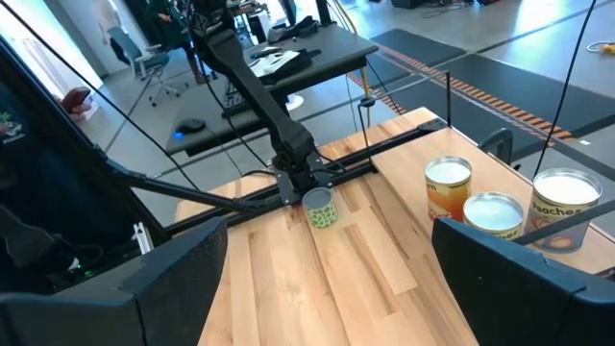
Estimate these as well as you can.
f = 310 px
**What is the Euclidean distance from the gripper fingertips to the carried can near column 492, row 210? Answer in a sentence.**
The separation between the fingertips and the carried can near column 492, row 210 measures 378 millimeters.

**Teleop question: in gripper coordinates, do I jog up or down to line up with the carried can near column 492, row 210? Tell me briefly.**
Move down.

